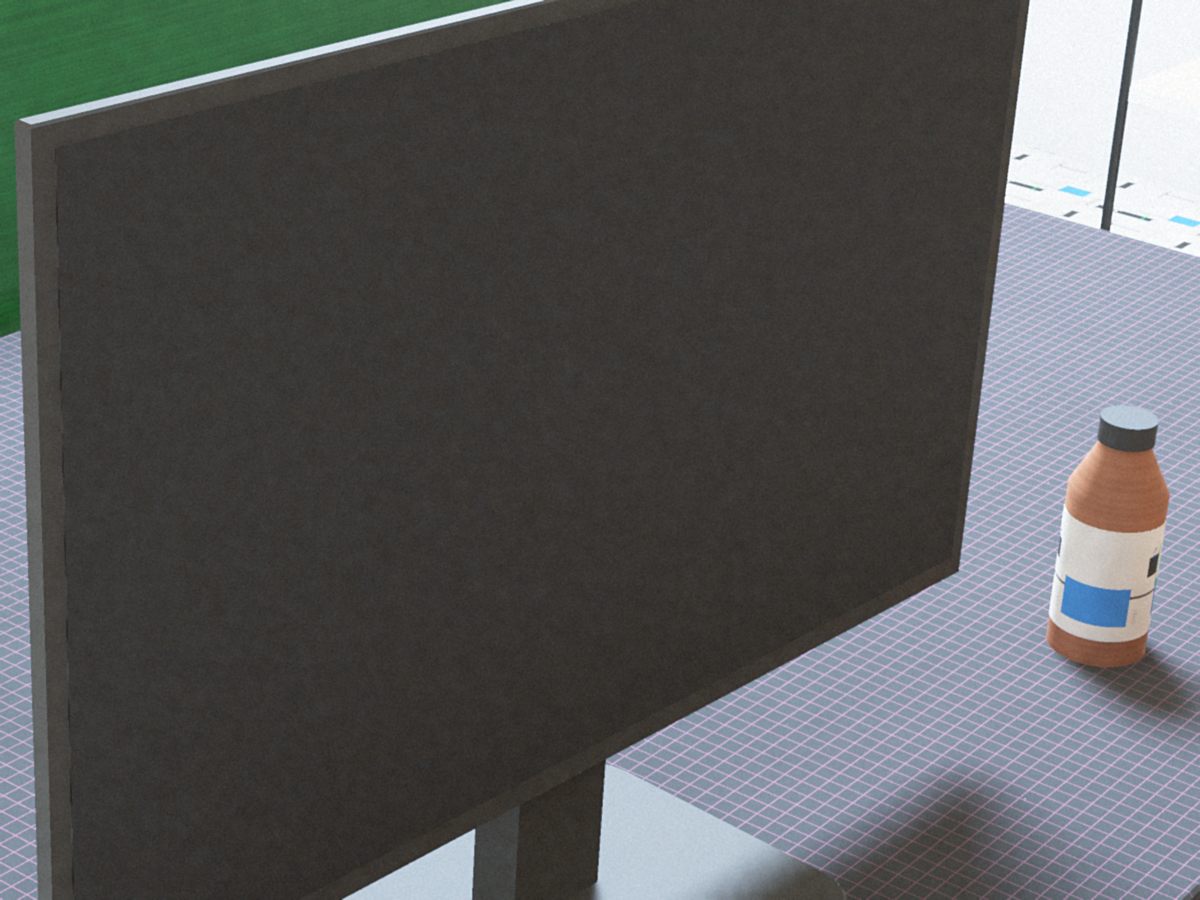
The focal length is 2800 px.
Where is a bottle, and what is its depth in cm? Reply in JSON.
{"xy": [1110, 544], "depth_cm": 144.8}
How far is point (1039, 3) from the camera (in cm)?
450.7
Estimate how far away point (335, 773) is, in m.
1.06
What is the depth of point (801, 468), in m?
1.25
